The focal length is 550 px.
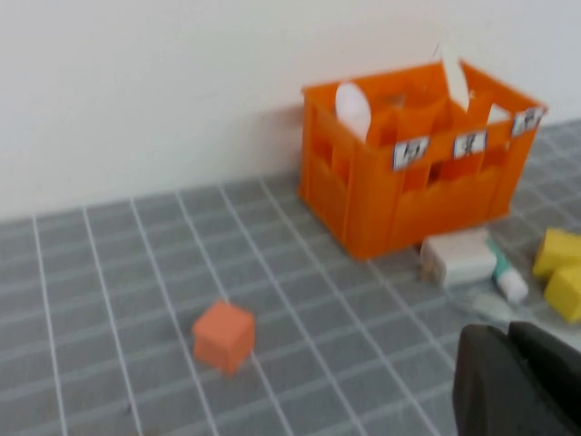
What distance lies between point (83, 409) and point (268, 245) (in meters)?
0.228

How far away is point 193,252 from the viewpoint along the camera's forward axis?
54.0cm

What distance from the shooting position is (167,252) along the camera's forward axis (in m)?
0.539

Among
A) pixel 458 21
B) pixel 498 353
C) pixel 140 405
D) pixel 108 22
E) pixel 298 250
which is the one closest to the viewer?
pixel 498 353

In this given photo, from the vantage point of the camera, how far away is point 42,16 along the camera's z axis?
0.470 metres

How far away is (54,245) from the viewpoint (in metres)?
0.542

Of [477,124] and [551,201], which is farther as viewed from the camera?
[551,201]

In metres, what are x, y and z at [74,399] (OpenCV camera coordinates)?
(-0.157, 0.129, 0.410)

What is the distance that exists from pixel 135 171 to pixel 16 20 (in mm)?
182

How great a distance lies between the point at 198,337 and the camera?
1.389 feet

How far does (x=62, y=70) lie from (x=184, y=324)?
25.7 cm

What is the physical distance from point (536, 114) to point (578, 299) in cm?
17.0

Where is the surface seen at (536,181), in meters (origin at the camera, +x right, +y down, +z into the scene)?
(0.298, -0.053, 0.663)

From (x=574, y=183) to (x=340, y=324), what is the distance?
1.230ft

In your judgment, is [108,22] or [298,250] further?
[298,250]

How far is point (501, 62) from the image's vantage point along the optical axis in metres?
0.676

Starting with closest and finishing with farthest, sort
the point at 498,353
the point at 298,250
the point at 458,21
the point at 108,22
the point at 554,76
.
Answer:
the point at 498,353 → the point at 108,22 → the point at 298,250 → the point at 458,21 → the point at 554,76

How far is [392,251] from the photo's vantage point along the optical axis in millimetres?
548

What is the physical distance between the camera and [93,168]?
57.3 cm

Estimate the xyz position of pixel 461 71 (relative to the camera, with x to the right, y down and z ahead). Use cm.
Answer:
(17.6, -15.6, 55.8)

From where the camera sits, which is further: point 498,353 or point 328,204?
point 328,204

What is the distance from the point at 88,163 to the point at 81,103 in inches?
2.62

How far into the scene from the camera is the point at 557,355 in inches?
3.73
